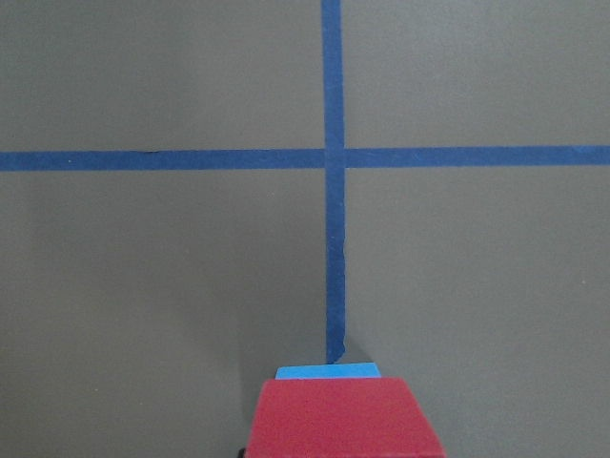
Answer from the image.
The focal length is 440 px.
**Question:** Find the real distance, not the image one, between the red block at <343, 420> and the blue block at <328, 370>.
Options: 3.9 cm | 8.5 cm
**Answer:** 8.5 cm

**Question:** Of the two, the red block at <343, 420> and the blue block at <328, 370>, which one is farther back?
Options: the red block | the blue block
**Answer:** the blue block

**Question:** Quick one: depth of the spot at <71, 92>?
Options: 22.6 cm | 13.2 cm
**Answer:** 22.6 cm

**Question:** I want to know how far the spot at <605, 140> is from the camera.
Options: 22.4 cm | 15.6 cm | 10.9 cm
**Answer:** 22.4 cm

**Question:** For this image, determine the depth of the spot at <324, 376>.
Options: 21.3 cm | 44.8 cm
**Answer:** 21.3 cm

